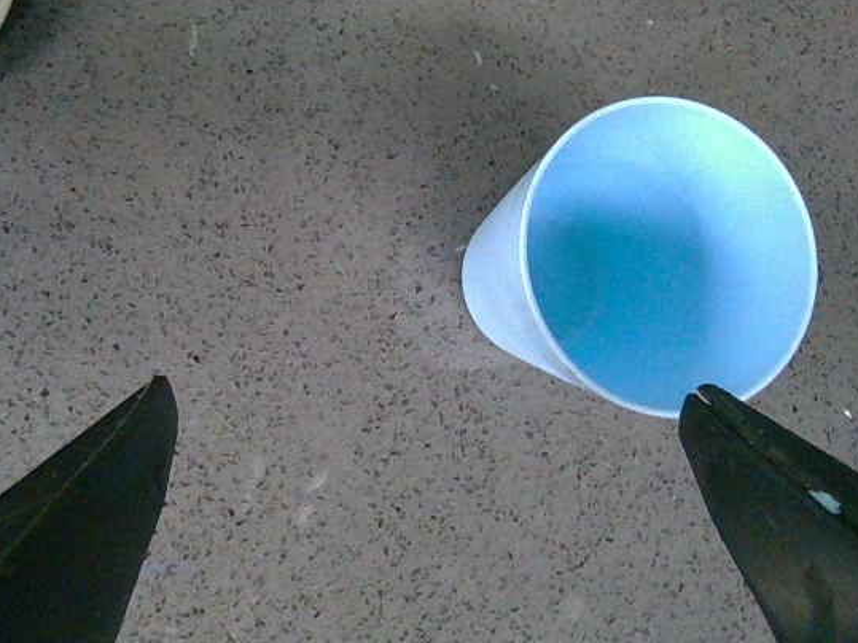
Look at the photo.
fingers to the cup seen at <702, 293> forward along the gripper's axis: 7.3 cm
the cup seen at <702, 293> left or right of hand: right
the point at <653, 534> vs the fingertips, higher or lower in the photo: lower
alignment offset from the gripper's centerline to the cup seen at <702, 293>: right 8.6 cm; down 2.5 cm
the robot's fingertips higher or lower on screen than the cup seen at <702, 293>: lower
